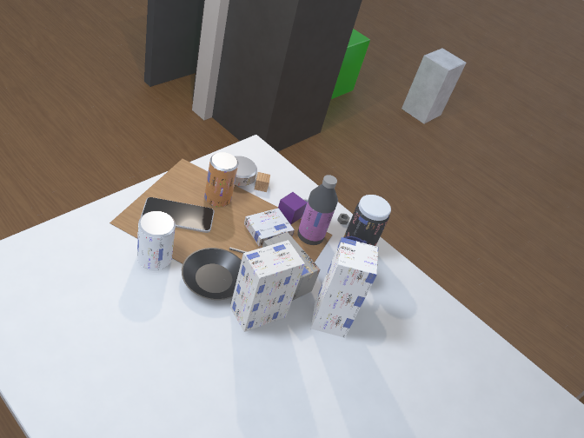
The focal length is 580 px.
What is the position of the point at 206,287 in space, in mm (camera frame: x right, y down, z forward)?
(-179, 143, 1202)

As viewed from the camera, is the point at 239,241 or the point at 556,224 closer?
the point at 239,241

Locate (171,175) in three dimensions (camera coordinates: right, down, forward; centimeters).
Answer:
(-29.9, -10.9, 142.4)

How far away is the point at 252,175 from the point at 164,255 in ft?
1.173

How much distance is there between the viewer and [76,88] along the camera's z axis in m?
2.580

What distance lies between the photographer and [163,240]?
3.755 feet

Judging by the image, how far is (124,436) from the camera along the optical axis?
95.5cm

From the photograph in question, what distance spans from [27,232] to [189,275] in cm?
35.9

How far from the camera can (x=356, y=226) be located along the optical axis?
130.2 centimetres

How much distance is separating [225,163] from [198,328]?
1.268ft

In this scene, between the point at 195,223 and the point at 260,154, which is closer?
the point at 195,223

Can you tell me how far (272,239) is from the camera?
123.9 cm

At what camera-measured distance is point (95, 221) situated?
1268mm

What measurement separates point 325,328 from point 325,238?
26.8 cm

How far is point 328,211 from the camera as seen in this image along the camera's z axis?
128.8 cm

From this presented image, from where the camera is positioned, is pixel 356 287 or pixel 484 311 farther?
pixel 484 311

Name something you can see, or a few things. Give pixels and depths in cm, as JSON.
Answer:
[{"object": "can", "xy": [155, 240], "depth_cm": 113.7}, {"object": "bottle", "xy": [318, 212], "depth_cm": 128.7}, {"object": "box", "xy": [268, 225], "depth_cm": 133.8}]

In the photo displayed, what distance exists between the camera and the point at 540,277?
7.763 ft
